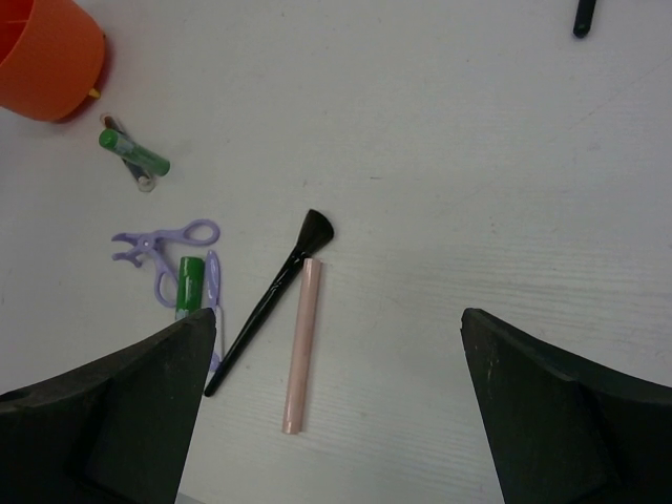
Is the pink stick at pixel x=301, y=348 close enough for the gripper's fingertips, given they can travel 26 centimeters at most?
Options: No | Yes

Yes

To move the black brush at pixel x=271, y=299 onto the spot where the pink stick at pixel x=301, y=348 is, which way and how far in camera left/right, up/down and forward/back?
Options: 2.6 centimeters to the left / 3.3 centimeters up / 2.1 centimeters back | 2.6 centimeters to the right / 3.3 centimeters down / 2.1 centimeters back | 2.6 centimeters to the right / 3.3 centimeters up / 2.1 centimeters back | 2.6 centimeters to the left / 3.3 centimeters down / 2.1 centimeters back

2.6 centimeters to the right / 3.3 centimeters down / 2.1 centimeters back

